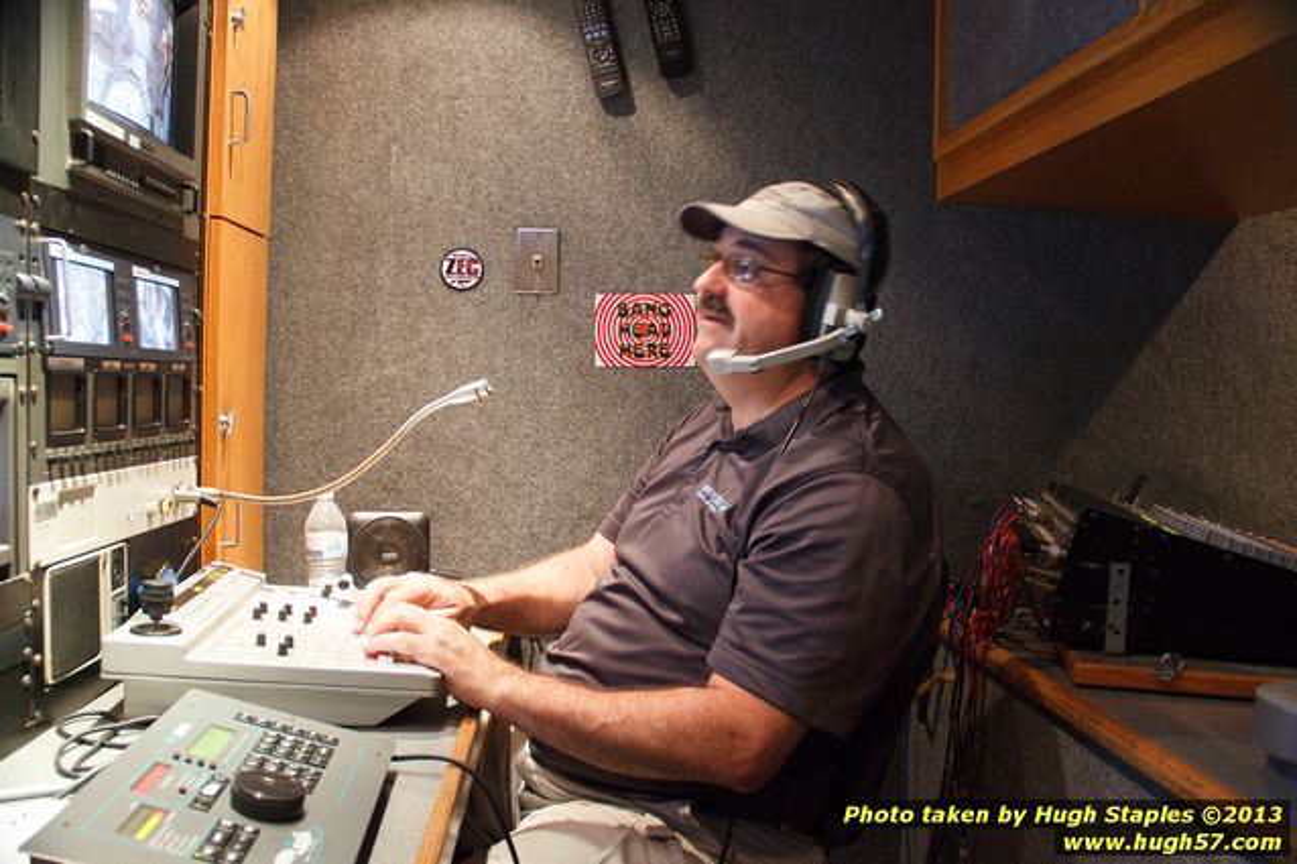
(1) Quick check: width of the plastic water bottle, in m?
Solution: 0.06 metres.
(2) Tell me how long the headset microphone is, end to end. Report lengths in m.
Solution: 0.21 metres.
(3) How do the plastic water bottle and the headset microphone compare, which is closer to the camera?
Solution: The headset microphone.
